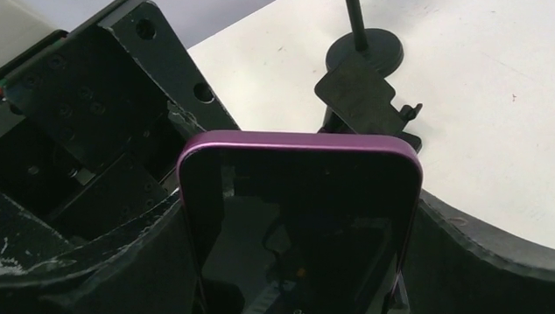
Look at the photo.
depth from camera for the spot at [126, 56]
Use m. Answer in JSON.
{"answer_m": 0.158}

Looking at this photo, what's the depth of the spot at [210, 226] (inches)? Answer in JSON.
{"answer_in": 4.6}

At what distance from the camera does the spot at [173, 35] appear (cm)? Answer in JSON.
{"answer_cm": 15.4}

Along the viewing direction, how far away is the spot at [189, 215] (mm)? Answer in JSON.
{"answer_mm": 114}

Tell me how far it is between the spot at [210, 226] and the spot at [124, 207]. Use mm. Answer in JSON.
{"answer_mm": 82}

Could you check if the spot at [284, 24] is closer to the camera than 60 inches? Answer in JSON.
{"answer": true}

